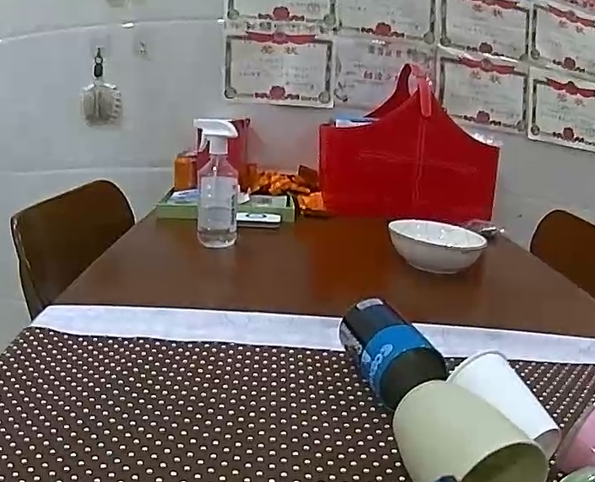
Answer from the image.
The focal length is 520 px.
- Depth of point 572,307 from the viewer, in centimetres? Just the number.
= 73.3
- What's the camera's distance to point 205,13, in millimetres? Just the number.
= 1221
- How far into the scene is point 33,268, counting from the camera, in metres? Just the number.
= 0.729
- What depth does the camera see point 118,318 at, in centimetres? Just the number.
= 56.0
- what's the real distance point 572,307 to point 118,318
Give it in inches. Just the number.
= 26.0
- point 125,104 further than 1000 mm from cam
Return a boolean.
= True
